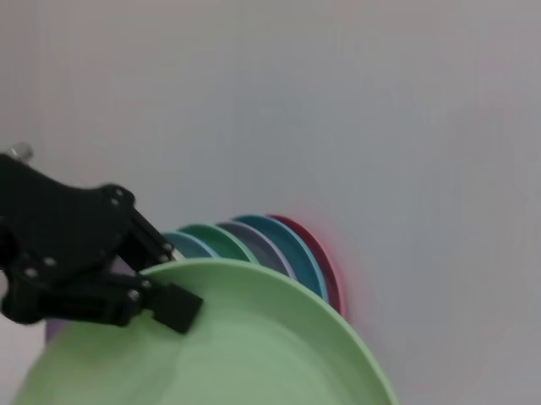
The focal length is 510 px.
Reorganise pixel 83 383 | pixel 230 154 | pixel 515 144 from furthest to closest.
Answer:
pixel 230 154 → pixel 515 144 → pixel 83 383

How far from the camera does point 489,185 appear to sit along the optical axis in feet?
1.363

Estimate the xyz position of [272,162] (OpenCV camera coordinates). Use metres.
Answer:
(-0.004, -0.045, 0.554)

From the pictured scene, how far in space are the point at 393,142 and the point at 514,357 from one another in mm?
204

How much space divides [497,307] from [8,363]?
0.534 meters

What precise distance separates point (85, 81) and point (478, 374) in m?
0.624

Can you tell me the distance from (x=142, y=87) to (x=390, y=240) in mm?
386

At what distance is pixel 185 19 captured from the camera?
2.007 ft

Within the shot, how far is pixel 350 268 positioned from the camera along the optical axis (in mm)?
501

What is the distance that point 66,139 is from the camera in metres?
0.781

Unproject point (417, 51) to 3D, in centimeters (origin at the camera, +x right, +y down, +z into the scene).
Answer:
(12.2, -13.2, 44.7)

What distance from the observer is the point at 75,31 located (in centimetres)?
74.1

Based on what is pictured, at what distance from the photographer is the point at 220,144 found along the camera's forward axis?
598 millimetres

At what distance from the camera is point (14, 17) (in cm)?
84.6

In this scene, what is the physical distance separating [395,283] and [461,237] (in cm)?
7.7

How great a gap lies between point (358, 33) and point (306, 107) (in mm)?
87

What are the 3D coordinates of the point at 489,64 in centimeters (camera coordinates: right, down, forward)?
(17.0, -11.1, 41.2)

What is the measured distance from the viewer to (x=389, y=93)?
46.5 cm

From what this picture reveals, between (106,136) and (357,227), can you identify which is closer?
(357,227)

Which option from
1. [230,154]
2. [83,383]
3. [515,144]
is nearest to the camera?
[83,383]

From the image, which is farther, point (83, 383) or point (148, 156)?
point (148, 156)

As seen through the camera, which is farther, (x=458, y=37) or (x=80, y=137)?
(x=80, y=137)

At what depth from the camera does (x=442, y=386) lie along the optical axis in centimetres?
45.3
